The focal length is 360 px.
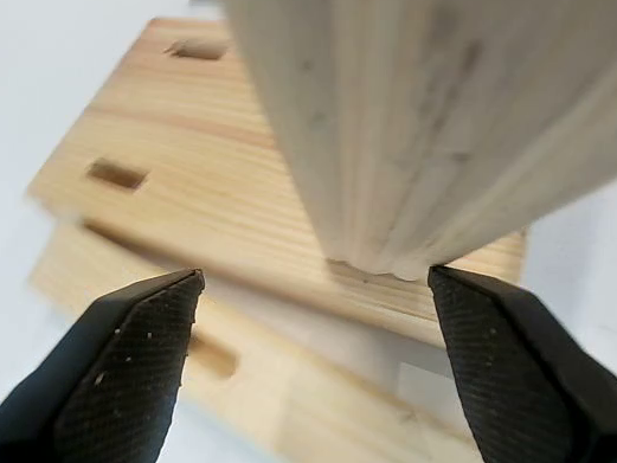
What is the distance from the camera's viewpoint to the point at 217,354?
12.4 centimetres

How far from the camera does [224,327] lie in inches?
4.99

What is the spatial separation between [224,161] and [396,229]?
0.100m

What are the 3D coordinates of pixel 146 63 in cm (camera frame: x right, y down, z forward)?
(-9.2, -9.4, 20.8)

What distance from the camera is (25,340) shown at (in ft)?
0.553

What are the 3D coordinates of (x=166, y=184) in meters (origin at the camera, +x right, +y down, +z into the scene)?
(-0.064, -0.021, 0.162)

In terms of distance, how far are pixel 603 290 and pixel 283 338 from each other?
0.383ft

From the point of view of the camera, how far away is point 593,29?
0.122ft

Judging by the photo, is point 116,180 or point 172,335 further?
point 116,180

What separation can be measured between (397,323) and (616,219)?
0.100m

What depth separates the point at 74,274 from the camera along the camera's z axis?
0.157 meters

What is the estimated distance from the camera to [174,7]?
270mm

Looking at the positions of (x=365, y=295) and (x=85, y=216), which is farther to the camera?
(x=85, y=216)

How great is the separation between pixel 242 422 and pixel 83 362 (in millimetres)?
74

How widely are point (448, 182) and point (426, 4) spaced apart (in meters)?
0.031

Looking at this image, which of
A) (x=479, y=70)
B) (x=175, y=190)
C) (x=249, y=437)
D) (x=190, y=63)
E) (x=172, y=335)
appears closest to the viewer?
(x=479, y=70)

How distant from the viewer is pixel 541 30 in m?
0.038

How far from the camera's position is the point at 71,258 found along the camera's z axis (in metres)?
0.162

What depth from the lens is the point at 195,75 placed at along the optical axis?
0.193 meters

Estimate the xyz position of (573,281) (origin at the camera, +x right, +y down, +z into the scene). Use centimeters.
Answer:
(9.8, 1.9, 13.4)

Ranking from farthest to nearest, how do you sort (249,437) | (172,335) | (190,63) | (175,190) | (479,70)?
1. (190,63)
2. (175,190)
3. (249,437)
4. (172,335)
5. (479,70)

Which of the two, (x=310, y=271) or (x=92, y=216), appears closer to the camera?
(x=310, y=271)
